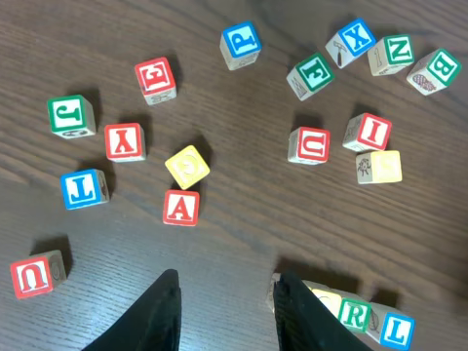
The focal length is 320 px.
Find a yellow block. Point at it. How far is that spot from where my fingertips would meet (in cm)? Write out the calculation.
Where the fingertips would meet: at (222, 287), depth: about 9.5 cm
Yellow block: at (187, 167), depth: about 28.3 cm
Forward = object depth - fingertip depth = 28.3 - 9.5 = 18.8 cm
Right of the fingertips: about -3.3 cm
Down from the fingertips: about -4.1 cm
Total distance = sqrt(forward^2 + right^2 + down^2) = sqrt(18.8^2 + (-3.3)^2 + (-4.1)^2) = 19.5 cm
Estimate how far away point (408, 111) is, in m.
0.342
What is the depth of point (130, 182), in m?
0.307
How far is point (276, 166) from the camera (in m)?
0.323
